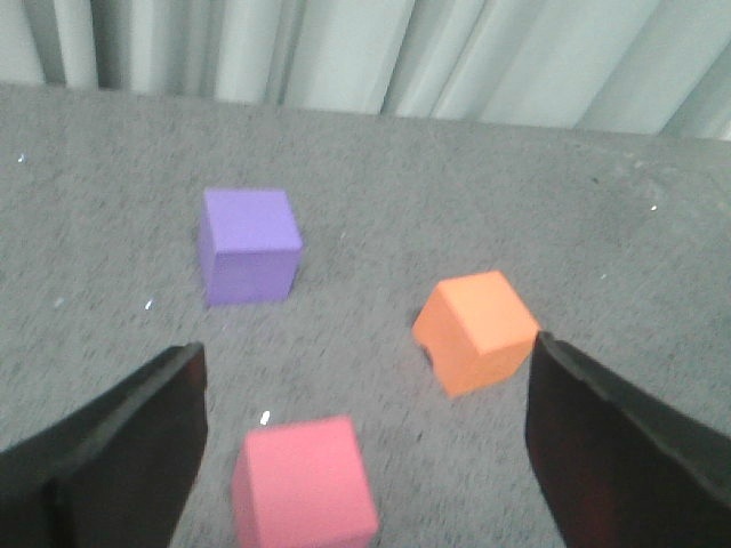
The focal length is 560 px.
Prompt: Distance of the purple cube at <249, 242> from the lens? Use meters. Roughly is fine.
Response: 0.39 meters

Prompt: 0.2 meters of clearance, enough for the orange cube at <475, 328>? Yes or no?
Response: Yes

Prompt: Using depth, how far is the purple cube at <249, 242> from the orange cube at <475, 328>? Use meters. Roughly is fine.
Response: 0.17 meters

